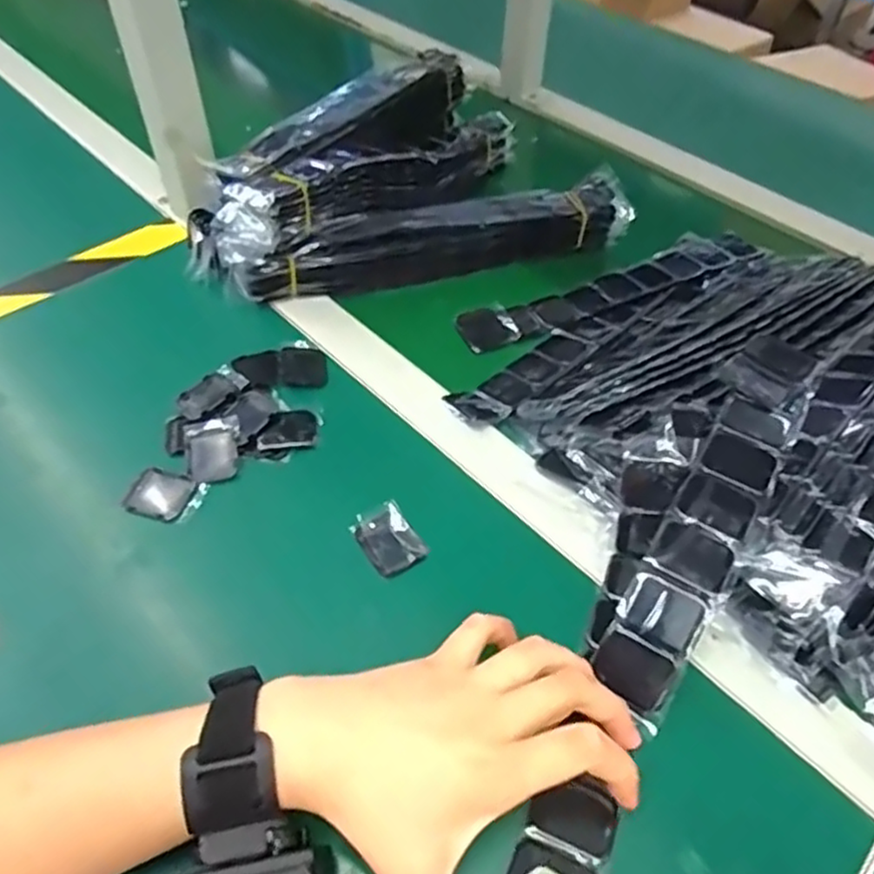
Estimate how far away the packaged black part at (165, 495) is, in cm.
43.3
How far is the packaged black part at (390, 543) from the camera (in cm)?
42.0
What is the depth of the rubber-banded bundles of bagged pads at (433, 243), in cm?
59.5
